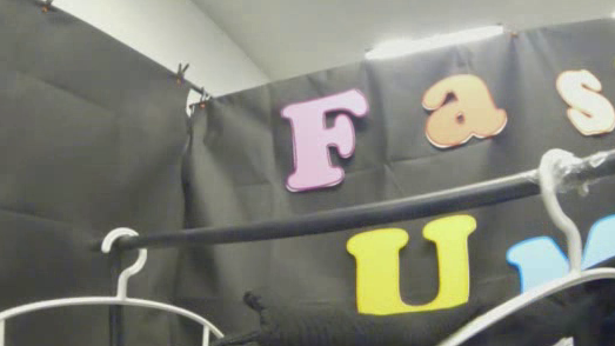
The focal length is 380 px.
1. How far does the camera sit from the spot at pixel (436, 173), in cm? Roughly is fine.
100cm
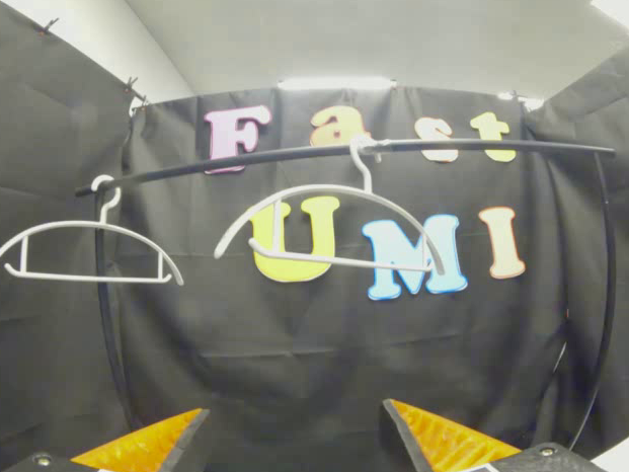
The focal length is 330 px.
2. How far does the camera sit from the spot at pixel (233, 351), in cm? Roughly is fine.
90cm
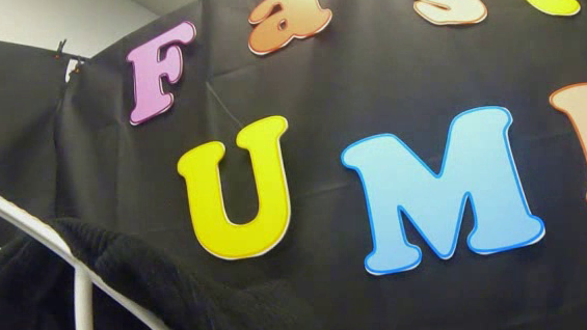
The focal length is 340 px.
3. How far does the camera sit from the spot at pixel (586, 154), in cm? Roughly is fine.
44cm
